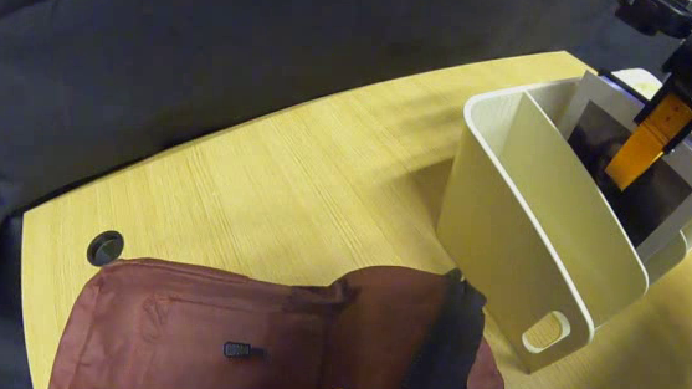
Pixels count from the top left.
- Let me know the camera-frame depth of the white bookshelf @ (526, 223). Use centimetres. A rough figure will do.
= 28
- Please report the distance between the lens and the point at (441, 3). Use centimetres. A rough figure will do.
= 47
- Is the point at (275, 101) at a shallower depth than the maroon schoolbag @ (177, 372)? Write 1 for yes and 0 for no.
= 0
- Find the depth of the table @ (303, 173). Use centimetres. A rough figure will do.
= 51
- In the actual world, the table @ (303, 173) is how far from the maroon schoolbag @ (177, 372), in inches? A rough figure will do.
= 13
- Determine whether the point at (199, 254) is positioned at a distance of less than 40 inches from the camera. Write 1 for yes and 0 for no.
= 1
